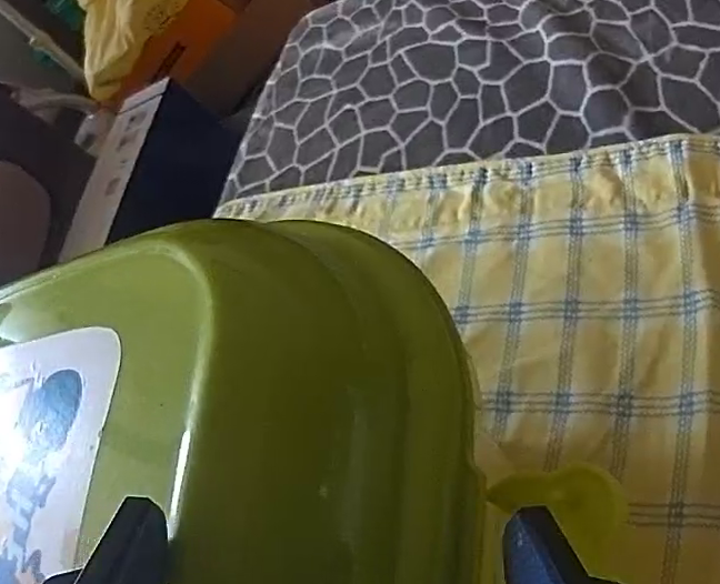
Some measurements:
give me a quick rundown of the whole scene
A shiny green plastic tub with a picture sticker sits in front of the gripper, by a yellow and blue checked cloth. Behind it is a grey fabric with a white net-like pattern. The upper left is cluttered with a dark blue and white box, something orange and a bit of yellow fabric.
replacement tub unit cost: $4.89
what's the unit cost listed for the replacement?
The listed unit cost is $4.89.
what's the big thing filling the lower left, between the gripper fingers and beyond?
a green plastic tub or basin
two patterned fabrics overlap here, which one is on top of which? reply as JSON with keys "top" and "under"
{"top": "yellow checked cloth", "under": "grey fabric with white net pattern"}
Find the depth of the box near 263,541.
121 millimetres
